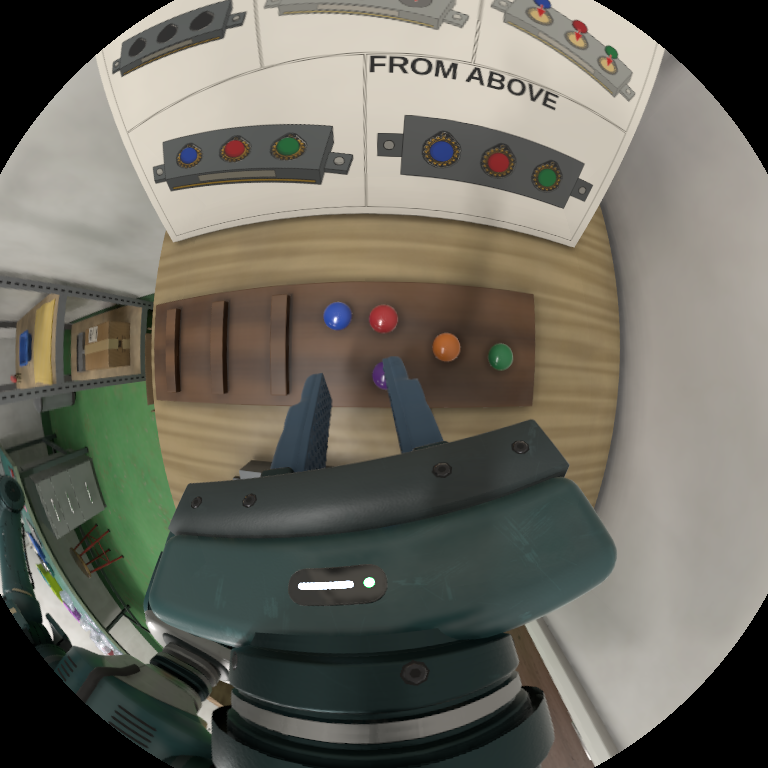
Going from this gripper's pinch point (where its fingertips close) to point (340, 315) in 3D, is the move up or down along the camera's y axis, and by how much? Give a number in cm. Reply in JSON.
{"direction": "up", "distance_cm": 4.9}

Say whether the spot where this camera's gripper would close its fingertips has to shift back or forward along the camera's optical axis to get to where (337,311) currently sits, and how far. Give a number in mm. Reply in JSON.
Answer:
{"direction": "forward", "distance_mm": 37}

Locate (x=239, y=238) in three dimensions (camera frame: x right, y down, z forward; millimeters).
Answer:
(-136, -137, 197)

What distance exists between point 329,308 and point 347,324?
1.8 centimetres

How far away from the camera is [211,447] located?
217mm

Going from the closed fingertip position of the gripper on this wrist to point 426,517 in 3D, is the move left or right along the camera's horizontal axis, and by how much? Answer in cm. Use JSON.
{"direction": "right", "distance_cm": 2.5}

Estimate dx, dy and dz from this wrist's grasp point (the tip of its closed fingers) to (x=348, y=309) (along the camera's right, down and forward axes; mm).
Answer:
(-11, -54, 40)

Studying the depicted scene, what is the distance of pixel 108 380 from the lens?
0.685 m

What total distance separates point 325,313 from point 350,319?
0.020 m

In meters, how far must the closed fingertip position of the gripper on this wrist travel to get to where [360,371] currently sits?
0.052

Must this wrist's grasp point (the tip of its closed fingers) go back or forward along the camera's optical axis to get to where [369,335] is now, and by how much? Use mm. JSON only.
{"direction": "forward", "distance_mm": 48}

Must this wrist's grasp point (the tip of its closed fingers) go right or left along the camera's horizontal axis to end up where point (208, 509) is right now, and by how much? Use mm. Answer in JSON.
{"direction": "left", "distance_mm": 33}

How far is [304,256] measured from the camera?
200 mm

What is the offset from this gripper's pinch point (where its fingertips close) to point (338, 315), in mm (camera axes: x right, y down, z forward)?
(-18, -49, 37)

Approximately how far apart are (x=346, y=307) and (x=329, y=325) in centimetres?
1.9

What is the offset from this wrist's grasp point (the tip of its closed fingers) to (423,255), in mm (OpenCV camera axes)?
(49, -106, 50)

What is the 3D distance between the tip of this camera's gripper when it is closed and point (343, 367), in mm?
54

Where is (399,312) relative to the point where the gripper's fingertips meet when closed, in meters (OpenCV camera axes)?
(0.028, -0.053, 0.047)

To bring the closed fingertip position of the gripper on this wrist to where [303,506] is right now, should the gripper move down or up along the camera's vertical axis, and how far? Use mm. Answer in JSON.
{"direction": "down", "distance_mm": 31}

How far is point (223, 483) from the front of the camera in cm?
6.5
